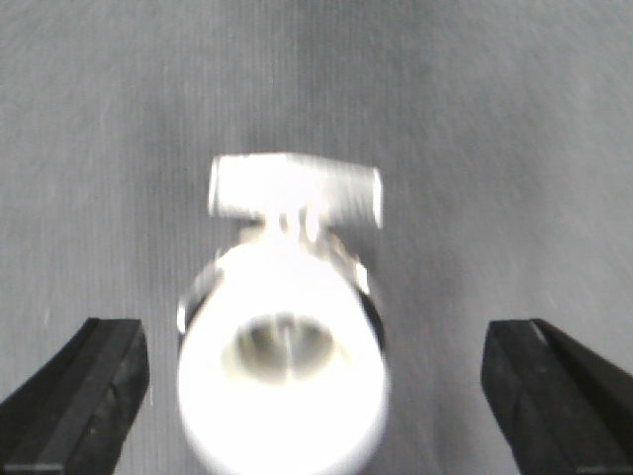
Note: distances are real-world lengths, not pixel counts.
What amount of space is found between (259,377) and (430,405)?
7.4 centimetres

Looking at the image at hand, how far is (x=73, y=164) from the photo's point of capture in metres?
0.190

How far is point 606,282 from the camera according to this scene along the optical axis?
0.665 ft

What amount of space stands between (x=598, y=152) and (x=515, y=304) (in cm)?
6.9

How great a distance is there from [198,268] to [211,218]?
2.1 cm

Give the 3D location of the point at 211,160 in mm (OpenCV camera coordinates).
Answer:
(-41, -24, 192)

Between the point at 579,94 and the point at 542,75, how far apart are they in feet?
0.055

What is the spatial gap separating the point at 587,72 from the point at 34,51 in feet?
0.700

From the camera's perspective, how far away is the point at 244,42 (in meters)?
0.188

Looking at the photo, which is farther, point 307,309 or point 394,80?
point 394,80

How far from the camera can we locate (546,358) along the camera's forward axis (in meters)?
0.096

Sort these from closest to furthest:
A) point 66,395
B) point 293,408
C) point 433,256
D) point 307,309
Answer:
point 66,395
point 307,309
point 293,408
point 433,256

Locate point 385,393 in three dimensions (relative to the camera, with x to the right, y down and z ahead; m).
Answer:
(0.029, 0.072, 0.206)

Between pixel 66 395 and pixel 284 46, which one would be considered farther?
pixel 284 46

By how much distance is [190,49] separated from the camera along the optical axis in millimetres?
188

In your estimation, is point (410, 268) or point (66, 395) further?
point (410, 268)

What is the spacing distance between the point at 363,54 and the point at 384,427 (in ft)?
0.500

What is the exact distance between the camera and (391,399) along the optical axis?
205 millimetres

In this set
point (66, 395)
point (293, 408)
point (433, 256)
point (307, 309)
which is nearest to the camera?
point (66, 395)

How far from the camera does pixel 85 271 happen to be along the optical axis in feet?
0.639

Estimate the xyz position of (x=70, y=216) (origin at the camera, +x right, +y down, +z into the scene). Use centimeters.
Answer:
(-9.5, -0.2, 19.2)

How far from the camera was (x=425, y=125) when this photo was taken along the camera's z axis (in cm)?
19.3

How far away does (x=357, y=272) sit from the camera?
0.652 feet
